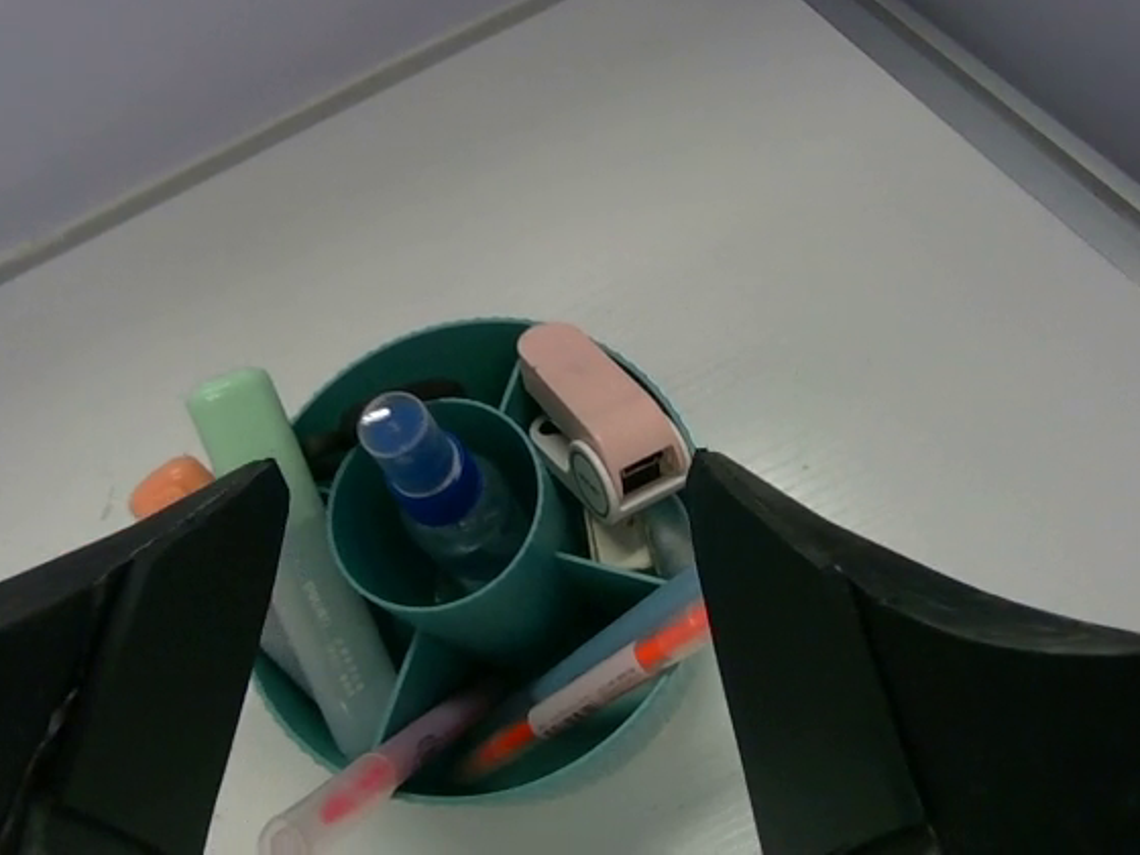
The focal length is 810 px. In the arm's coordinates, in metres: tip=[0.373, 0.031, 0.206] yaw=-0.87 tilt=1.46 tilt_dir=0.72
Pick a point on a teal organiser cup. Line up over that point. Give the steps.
Teal organiser cup: at (552, 599)
Going straight down, the gripper lands at: (627, 686)
Error right in the image ≈ -0.009 m
Error up in the image ≈ 0.008 m
Image right, in the arm's axes = (cos(yaw), sin(yaw)) = (cos(-0.87), sin(-0.87)) = (0.645, -0.764)
Image up, in the arm's axes = (-sin(yaw), cos(yaw)) = (0.764, 0.645)
Move = error right × image right + error up × image up = -0.009 × (0.645, -0.764) + 0.008 × (0.764, 0.645) = (0.000, 0.012) m
New position = tip + move = (0.373, 0.031) + (0.000, 0.012) = (0.373, 0.043) m
Distance to move = √(0.000² + 0.012²) = 0.012 m
Already lined up (within 0.02 m)? 0.012 < 0.02, so yes
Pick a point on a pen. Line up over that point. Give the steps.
Pen: at (674, 642)
Going straight down, the gripper lands at: (627, 686)
Error right in the image ≈ 0.026 m
Error up in the image ≈ -0.013 m, after correcting for the viewing angle (in raw pixels, the point is above the landing spot)
Image right, in the arm's axes = (cos(yaw), sin(yaw)) = (cos(-0.87), sin(-0.87)) = (0.645, -0.764)
Image up, in the arm's axes = (-sin(yaw), cos(yaw)) = (0.764, 0.645)
Move = error right × image right + error up × image up = 0.026 × (0.645, -0.764) + (-0.013) × (0.764, 0.645) = (0.007, -0.028) m
New position = tip + move = (0.373, 0.031) + (0.007, -0.028) = (0.380, 0.003) m
Distance to move = √(0.007² + (-0.028)²) = 0.029 m
Already lined up (within 0.02 m)? 0.029 ≥ 0.02, so no
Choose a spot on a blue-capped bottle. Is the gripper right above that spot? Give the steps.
Blue-capped bottle: at (465, 520)
Going straight down, the gripper lands at: (627, 686)
Error right in the image ≈ -0.024 m
Error up in the image ≈ 0.020 m
Image right, in the arm's axes = (cos(yaw), sin(yaw)) = (cos(-0.87), sin(-0.87)) = (0.645, -0.764)
Image up, in the arm's axes = (-sin(yaw), cos(yaw)) = (0.764, 0.645)
Move = error right × image right + error up × image up = -0.024 × (0.645, -0.764) + 0.020 × (0.764, 0.645) = (0.000, 0.031) m
New position = tip + move = (0.373, 0.031) + (0.000, 0.031) = (0.373, 0.062) m
Distance to move = √(0.000² + 0.031²) = 0.031 m
Lined up (within 0.02 m)? 0.031 ≥ 0.02, so no
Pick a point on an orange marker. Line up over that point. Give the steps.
Orange marker: at (180, 477)
Going straight down, the gripper lands at: (627, 686)
Error right in the image ≈ -0.101 m
Error up in the image ≈ 0.033 m
Image right, in the arm's axes = (cos(yaw), sin(yaw)) = (cos(-0.87), sin(-0.87)) = (0.645, -0.764)
Image up, in the arm's axes = (-sin(yaw), cos(yaw)) = (0.764, 0.645)
Move = error right × image right + error up × image up = -0.101 × (0.645, -0.764) + 0.033 × (0.764, 0.645) = (-0.040, 0.098) m
New position = tip + move = (0.373, 0.031) + (-0.040, 0.098) = (0.333, 0.129) m
Distance to move = √((-0.040)² + 0.098²) = 0.106 m
Already lined up (within 0.02 m)? 0.106 ≥ 0.02, so no
